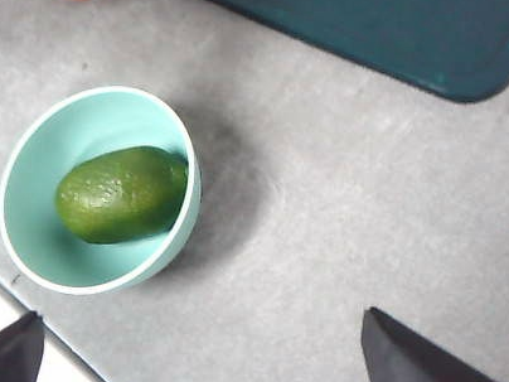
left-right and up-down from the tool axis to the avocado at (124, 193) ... Left 0.04 meters, then down 0.04 meters.
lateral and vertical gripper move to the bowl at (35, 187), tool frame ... Left 0.10 meters, then down 0.05 meters.
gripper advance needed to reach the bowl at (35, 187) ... 0.22 meters.
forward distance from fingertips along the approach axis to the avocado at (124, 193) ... 0.18 meters.
